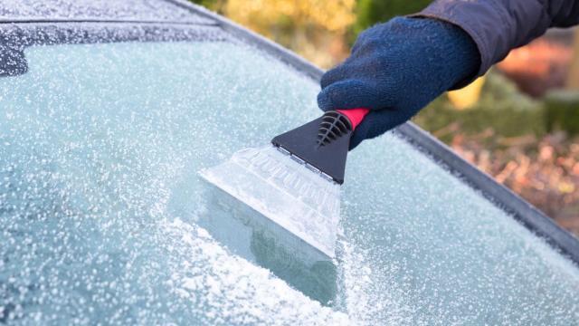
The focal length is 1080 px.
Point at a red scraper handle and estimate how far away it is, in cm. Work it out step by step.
Location: (355, 115)
Edge pixels: (336, 110), (367, 113)
Span in the image = sqrt((367 - 336)**2 + (113 - 110)**2) = 31 px
True span ~ 2.2 cm
Depth = focal length * true span / span in the image = 1080 * 2.2 / 31 = 76.6 cm
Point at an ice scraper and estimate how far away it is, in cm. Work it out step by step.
Location: (296, 177)
Edge pixels: (249, 205), (366, 112)
Span in the image = sqrt((366 - 249)**2 + (205 - 112)**2) = 149 px
True span ~ 10.2 cm
Depth = focal length * true span / span in the image = 1080 * 10.2 / 149 = 73.9 cm
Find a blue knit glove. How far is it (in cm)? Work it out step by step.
Location: (399, 71)
Edge pixels: (323, 110), (469, 37)
Span in the image = sqrt((469 - 323)**2 + (110 - 37)**2) = 163 px
True span ~ 12.1 cm
Depth = focal length * true span / span in the image = 1080 * 12.1 / 163 = 80.2 cm
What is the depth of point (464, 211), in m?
0.923
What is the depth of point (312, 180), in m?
0.744
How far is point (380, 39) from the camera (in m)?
0.799
